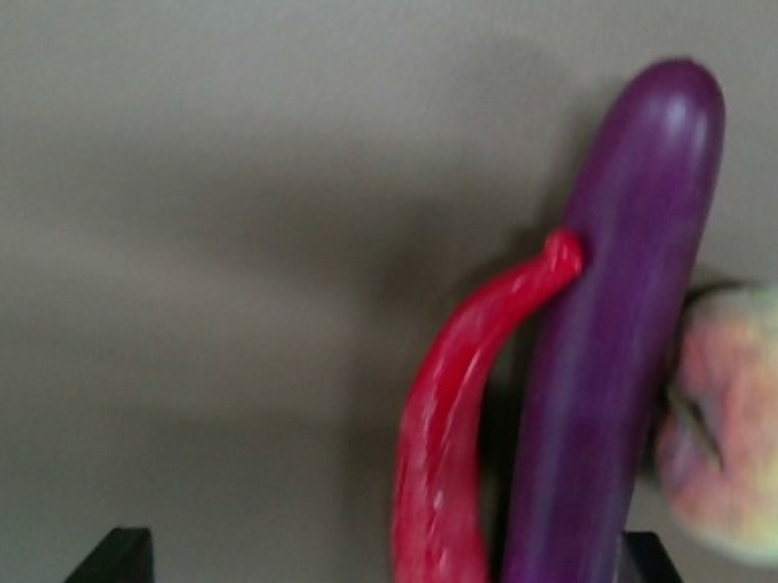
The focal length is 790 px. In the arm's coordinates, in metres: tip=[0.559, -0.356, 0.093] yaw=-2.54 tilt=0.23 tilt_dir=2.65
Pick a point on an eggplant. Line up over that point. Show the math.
Eggplant: pixel (637, 213)
Where the gripper would land: (374, 362)
Offset right in the picture ~ 0.070 m
Offset up in the picture ~ 0.055 m
Picture right, in the arm's axes = (cos(yaw), sin(yaw)) = (cos(-2.54), sin(-2.54)) = (-0.824, -0.566)
Picture up, in the arm's axes = (-sin(yaw), cos(yaw)) = (0.566, -0.824)
Move = offset right * picture right + offset up * picture up = 0.070 * (-0.824, -0.566) + 0.055 * (0.566, -0.824) = (-0.027, -0.085) m
Target = tip + move = (0.559, -0.356) + (-0.027, -0.085) = (0.532, -0.441) m
Length of the move = sqrt((-0.027)**2 + (-0.085)**2) = 0.089 m
Lined up before the move (within 0.02 m)? 0.089 >= 0.02, so no
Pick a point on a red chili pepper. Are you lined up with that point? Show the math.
Red chili pepper: pixel (442, 581)
Where the gripper would land: (374, 362)
Offset right in the picture ~ 0.017 m
Offset up in the picture ~ -0.067 m
Picture right, in the arm's axes = (cos(yaw), sin(yaw)) = (cos(-2.54), sin(-2.54)) = (-0.824, -0.566)
Picture up, in the arm's axes = (-sin(yaw), cos(yaw)) = (0.566, -0.824)
Move = offset right * picture right + offset up * picture up = 0.017 * (-0.824, -0.566) + (-0.067) * (0.566, -0.824) = (-0.052, 0.046) m
Target = tip + move = (0.559, -0.356) + (-0.052, 0.046) = (0.507, -0.310) m
Length of the move = sqrt((-0.052)**2 + 0.046**2) = 0.069 m
Lined up (within 0.02 m)? 0.069 >= 0.02, so no
